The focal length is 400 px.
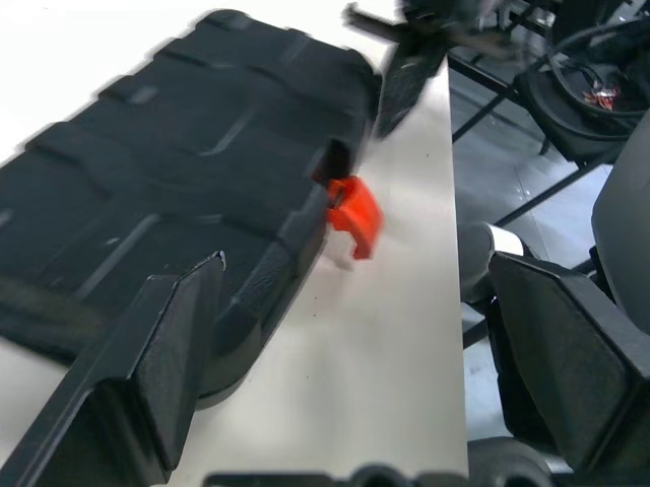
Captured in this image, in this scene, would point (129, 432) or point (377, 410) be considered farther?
point (377, 410)

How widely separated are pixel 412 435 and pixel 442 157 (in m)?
0.206

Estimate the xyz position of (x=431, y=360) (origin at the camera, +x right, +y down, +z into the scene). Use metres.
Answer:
(0.056, 0.060, 0.205)

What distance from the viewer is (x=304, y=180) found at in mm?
183

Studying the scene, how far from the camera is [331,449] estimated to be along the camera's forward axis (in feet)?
0.558

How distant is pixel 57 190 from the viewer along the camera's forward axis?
0.525 feet

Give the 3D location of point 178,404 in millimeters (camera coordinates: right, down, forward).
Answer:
(-26, 29, 71)

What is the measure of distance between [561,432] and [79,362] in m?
0.086

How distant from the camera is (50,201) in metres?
0.157

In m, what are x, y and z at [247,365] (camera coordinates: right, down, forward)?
(-0.029, 0.047, 0.156)

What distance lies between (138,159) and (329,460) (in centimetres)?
15.4

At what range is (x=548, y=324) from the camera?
7.7 cm

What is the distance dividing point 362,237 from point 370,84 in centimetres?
10.3

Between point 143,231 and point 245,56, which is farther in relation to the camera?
point 245,56

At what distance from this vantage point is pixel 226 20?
0.845 feet

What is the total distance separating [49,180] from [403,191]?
0.666ft

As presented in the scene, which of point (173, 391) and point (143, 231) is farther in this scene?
point (143, 231)

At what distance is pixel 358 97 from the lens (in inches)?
9.06

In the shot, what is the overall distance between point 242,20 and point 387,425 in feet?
0.848

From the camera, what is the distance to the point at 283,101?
216 millimetres

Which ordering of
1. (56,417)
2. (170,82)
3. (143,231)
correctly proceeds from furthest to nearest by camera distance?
1. (170,82)
2. (143,231)
3. (56,417)

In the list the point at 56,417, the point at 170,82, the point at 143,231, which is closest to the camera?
the point at 56,417

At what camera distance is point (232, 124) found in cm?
19.9
